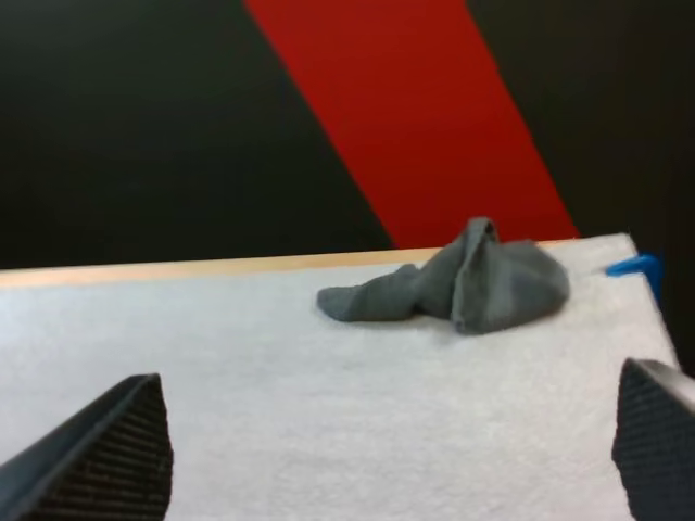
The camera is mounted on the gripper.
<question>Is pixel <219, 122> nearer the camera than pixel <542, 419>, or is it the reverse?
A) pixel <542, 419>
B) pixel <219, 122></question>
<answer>A)</answer>
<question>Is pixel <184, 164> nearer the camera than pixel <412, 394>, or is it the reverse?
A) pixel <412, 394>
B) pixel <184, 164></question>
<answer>A)</answer>
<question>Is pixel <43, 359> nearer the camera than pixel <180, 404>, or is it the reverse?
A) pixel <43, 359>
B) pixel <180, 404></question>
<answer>B)</answer>
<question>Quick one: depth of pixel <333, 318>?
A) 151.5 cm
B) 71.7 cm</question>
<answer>B)</answer>
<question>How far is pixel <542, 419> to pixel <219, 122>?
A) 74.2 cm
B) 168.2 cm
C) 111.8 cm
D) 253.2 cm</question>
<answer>A)</answer>
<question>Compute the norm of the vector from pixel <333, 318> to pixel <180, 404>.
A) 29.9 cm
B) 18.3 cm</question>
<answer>B)</answer>
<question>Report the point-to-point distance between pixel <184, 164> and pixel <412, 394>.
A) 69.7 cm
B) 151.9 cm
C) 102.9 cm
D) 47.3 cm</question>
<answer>A)</answer>
